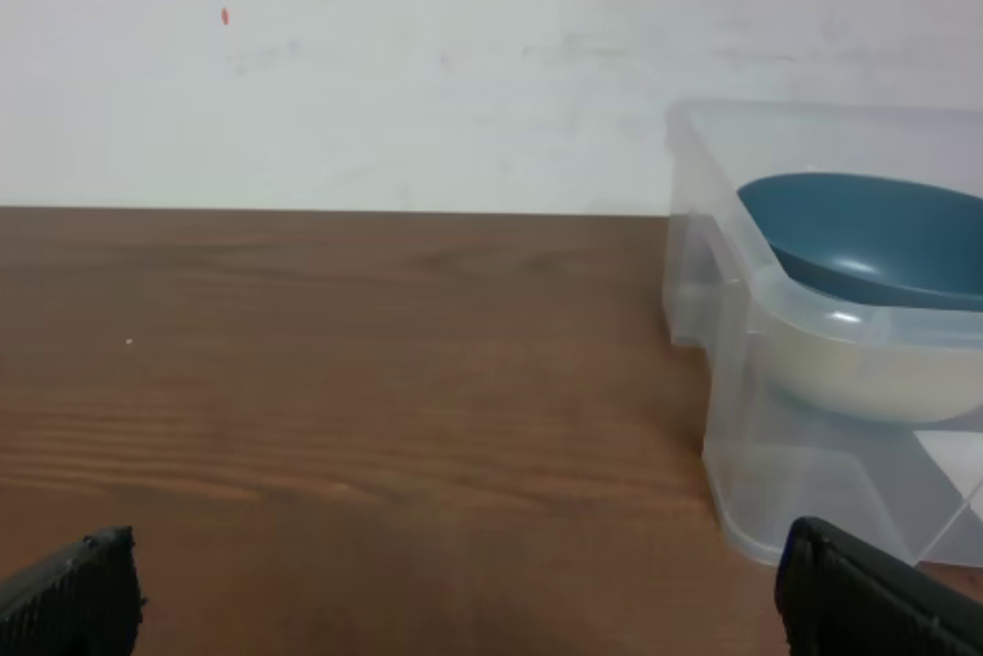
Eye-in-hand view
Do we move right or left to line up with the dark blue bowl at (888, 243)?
Right

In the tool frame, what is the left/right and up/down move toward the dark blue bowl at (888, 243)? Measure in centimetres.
Right: 28.2 centimetres / down: 7.0 centimetres

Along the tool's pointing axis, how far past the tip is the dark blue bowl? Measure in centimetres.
Roughly 33.2 centimetres

